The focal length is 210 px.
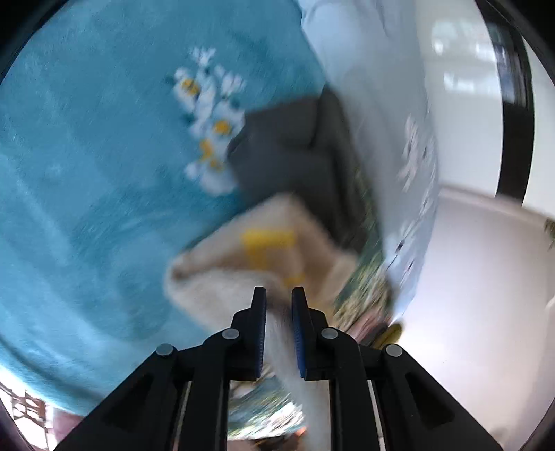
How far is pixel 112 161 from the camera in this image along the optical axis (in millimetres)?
149

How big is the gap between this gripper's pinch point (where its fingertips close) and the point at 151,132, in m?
0.187

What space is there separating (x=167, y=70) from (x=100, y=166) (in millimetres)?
120

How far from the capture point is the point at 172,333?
22.3 centimetres

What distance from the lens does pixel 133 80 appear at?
134 millimetres

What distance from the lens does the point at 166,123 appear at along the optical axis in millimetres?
177

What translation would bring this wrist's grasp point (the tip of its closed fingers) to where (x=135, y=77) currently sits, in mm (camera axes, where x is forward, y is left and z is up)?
(3, 138, 190)

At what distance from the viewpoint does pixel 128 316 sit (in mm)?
189

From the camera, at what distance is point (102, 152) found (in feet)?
0.455

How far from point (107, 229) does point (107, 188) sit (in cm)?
3.9

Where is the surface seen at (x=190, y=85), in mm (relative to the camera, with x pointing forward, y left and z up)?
(179, 92, 162)

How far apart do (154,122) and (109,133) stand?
49 mm

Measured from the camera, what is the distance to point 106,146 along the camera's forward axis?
0.140 metres

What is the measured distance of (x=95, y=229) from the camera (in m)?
0.151

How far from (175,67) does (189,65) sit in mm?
17

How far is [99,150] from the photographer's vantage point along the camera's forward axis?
13.6 cm

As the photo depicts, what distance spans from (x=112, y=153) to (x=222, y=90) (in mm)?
143

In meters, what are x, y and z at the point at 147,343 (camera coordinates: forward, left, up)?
(0.205, 0.159, -0.136)

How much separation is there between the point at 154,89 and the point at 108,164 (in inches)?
3.49

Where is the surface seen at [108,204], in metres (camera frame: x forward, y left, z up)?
(0.156, 0.158, 0.028)
